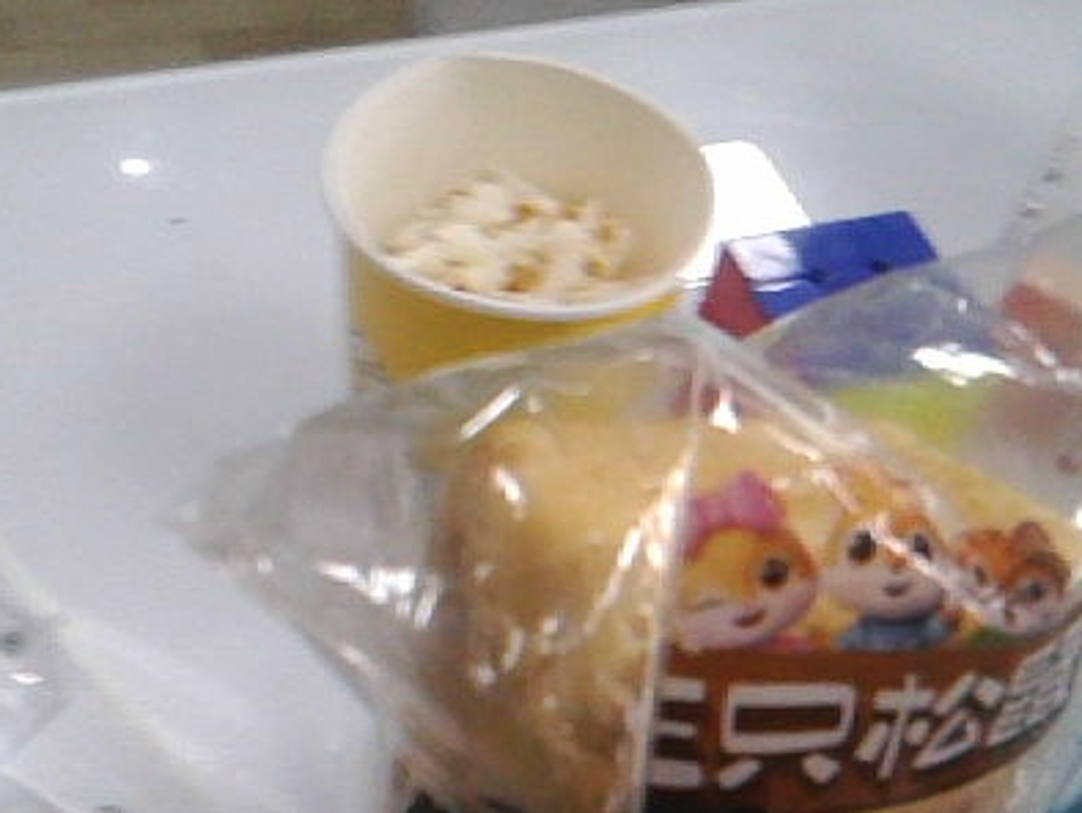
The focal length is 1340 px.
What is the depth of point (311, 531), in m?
0.119
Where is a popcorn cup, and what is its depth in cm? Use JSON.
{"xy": [451, 119], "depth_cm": 42.8}
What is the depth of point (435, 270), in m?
0.435
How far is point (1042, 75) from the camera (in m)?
0.807
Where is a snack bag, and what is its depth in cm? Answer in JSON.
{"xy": [627, 564], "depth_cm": 10.7}
